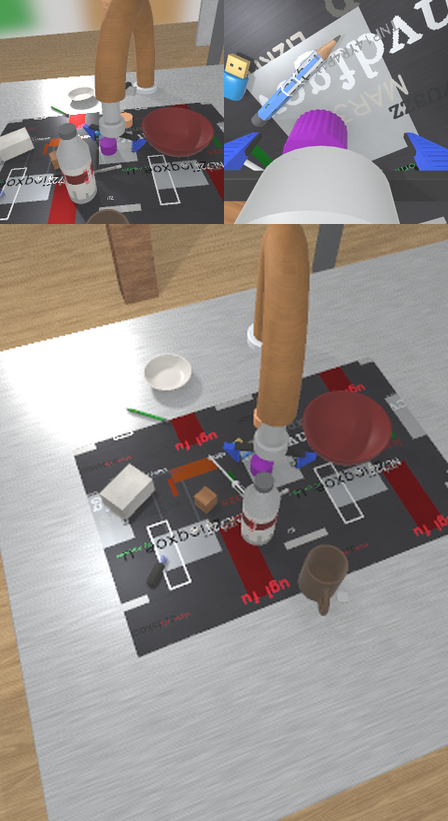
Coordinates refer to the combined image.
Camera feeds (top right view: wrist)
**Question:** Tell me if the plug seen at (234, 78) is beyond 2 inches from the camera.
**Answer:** yes

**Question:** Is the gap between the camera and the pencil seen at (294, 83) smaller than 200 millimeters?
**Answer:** yes

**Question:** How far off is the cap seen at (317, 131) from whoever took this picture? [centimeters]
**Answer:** I'd say 11.2 centimeters.

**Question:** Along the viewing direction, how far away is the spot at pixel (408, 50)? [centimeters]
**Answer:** I'd say 11.0 centimeters.

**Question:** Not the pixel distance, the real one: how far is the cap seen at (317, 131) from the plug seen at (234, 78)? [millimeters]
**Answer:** ~64 millimeters

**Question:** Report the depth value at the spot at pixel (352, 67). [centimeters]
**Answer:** The depth is 11.8 centimeters.

